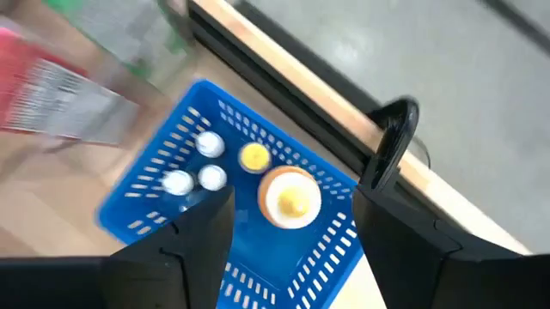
How much farther forward along the tool axis is the blue bin seen at <136, 199> than the fingertips?

77 millimeters.

Tell me which way, left or right, the TCP should go for the blue bin seen at <136, 199>.

Left.

